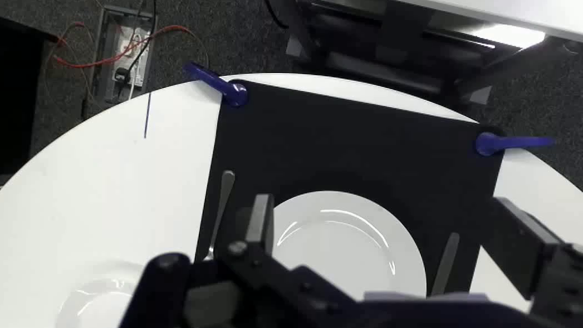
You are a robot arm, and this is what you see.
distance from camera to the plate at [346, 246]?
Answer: 0.505 m.
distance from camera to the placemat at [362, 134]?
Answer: 0.501 m.
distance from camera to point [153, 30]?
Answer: 1.334 m.
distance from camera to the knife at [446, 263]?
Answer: 0.492 m.
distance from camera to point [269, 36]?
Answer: 1.268 m.
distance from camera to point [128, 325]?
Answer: 0.086 m.
